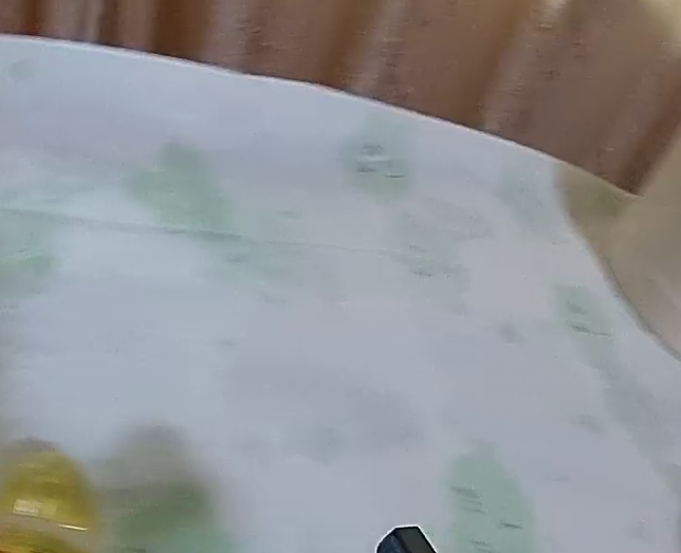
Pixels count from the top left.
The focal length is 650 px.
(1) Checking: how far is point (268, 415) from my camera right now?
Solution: approx. 225mm
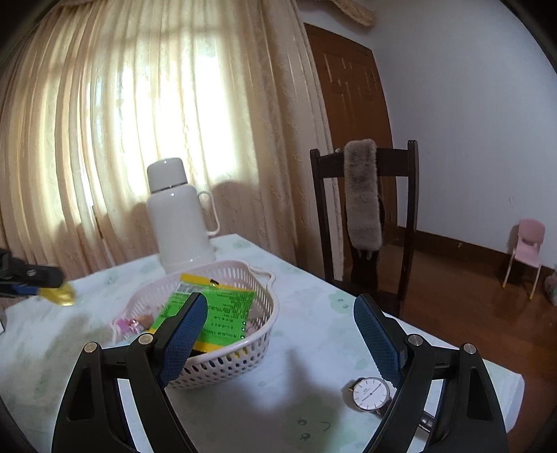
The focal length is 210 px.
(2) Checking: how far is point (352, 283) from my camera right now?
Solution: approx. 819mm
